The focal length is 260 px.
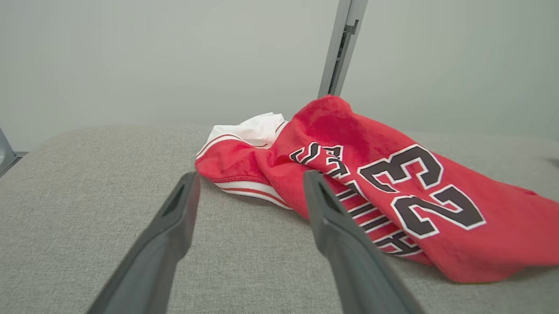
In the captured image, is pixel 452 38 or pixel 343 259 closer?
pixel 343 259

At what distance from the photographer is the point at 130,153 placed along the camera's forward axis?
339 millimetres

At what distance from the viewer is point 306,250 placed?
0.24 meters

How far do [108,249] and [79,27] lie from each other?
22.55 inches

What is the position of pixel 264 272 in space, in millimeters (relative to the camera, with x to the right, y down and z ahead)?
(-12, 95, 219)

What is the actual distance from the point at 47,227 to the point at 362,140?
0.32 metres

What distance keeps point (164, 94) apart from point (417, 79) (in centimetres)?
70.0

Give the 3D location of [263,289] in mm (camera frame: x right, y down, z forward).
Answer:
(-13, 104, 207)

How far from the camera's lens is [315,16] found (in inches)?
23.97

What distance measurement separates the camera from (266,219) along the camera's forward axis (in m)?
0.26

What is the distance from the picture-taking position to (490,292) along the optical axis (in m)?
0.23

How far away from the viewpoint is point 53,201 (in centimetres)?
25.7

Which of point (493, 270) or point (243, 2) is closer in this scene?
point (493, 270)

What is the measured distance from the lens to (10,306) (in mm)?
173

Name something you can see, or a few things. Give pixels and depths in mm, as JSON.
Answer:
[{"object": "garment", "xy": [396, 191], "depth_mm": 244}]

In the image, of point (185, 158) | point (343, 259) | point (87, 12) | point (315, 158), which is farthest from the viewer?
point (87, 12)

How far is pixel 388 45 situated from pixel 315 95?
0.22m

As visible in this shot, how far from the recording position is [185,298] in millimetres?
194
